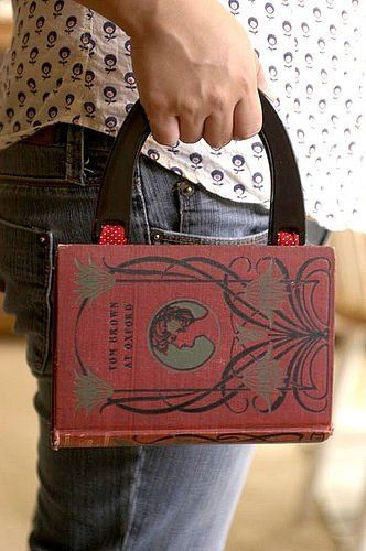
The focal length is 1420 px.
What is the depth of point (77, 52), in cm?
101.8
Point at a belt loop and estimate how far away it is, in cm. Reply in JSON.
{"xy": [75, 154], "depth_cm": 101.8}
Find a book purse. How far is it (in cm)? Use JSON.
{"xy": [192, 322], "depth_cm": 97.7}
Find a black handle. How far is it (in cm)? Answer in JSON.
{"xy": [275, 154], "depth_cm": 99.9}
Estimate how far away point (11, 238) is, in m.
1.07
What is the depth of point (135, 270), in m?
0.97
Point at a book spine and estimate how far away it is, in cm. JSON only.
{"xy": [185, 439], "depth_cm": 98.2}
